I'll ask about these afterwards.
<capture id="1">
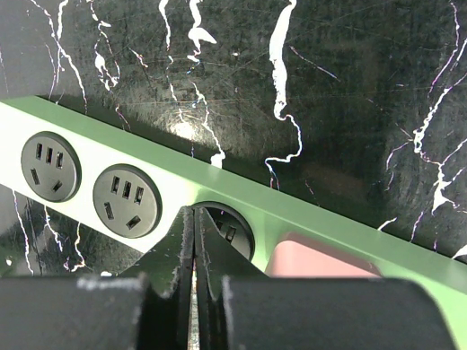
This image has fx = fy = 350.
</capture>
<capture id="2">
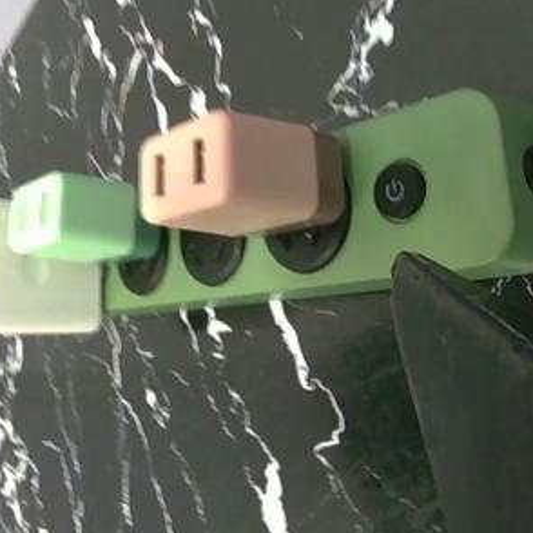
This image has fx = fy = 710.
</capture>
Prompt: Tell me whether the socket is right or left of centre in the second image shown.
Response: right

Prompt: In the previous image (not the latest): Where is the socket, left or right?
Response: left

